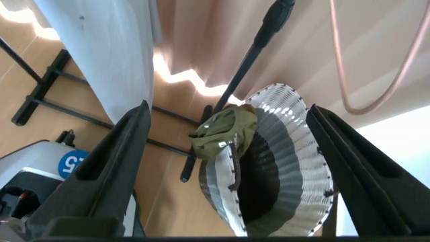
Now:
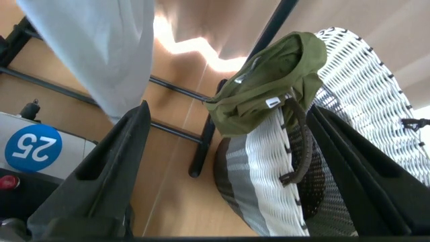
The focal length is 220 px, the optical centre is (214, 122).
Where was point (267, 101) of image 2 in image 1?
[219, 144]
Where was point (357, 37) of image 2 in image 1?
[292, 89]
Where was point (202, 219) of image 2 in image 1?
[190, 213]
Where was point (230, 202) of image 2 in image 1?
[209, 200]
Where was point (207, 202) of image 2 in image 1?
[194, 201]
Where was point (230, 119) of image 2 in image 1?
[201, 150]
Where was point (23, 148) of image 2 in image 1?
[69, 166]
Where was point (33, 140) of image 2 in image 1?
[75, 160]
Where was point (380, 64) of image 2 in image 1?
[306, 109]
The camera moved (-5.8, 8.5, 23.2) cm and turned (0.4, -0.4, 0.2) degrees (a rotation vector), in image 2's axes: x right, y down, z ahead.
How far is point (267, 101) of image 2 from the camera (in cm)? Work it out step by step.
Match in image 1: (219, 144)
Lens distortion: small
Corrected for the turn = (219, 144) rotated by (-0.4, 0.4, -0.2) degrees = (221, 146)
Parallax in x = 221 - 267 = -46 px
Pixels from centre = 221 - 214 = 7 px
Depth = (focal length * move right - pixels from centre * move ahead) / parallax = (220 * (-5.8) - 7 * 23.2) / (-46) = (-1276 - 162.4) / (-46) = -1438.4 / (-46) = 31.3 cm
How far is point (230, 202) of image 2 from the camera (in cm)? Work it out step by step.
Match in image 1: (209, 200)
Lens distortion: small
Corrected for the turn = (209, 200) rotated by (-0.4, 0.4, -0.2) degrees = (211, 202)
Parallax in x = 211 - 230 = -19 px
Pixels from centre = 211 - 214 = -3 px
Depth = (focal length * move right - pixels from centre * move ahead) / parallax = (220 * (-5.8) - (-3) * 23.2) / (-19) = (-1276 - (-69.6)) / (-19) = -1206.4 / (-19) = 63.5 cm
